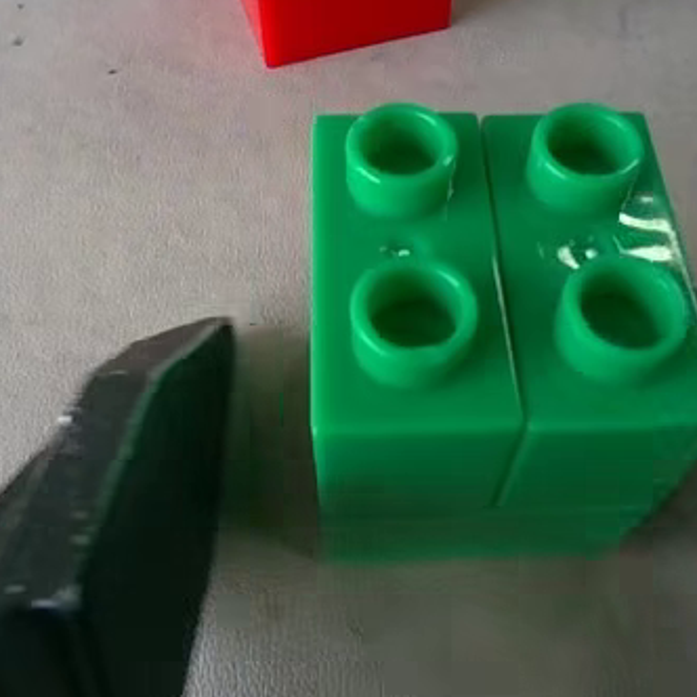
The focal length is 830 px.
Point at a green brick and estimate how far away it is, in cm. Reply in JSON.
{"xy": [414, 397], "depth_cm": 7.1}
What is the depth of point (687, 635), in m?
0.084
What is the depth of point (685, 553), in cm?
8.9
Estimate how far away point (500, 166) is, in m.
0.084
